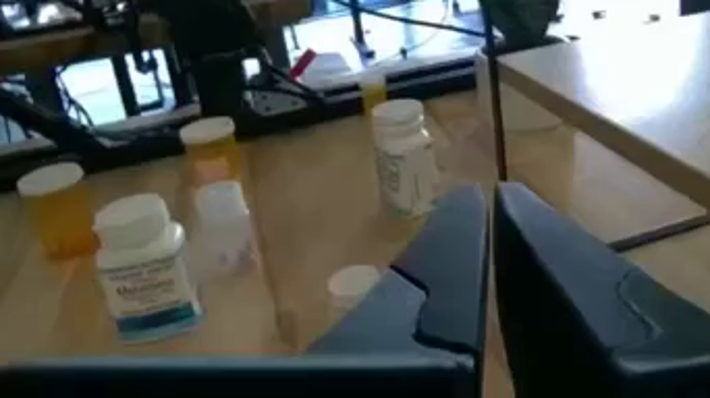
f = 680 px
Sorting detections by x descending, would the white bottle @ (146, 285) come after or before an object sitting exactly at the image centre?
a. before b. after
Answer: b.
If the white bottle @ (146, 285) were pushed a little toward the left edge of the frame, would it get farther from the centre?
a. no b. yes
Answer: b.
